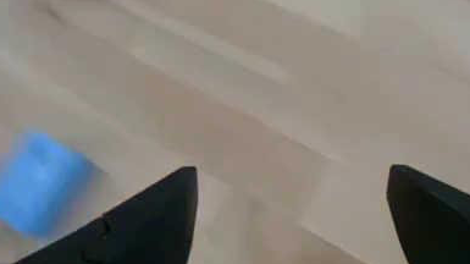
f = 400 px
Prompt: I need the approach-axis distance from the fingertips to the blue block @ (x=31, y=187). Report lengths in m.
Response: Around 0.116 metres to go.

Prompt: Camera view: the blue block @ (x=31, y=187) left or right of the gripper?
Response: That's left.

